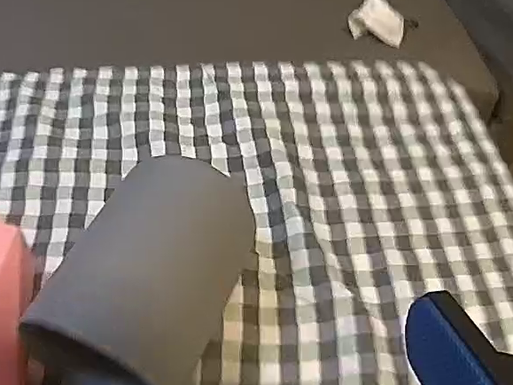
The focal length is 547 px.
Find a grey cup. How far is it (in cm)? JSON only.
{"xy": [151, 278], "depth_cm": 19.9}
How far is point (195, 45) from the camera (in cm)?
78.3
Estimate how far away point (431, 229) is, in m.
0.283
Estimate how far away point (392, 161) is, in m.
0.324
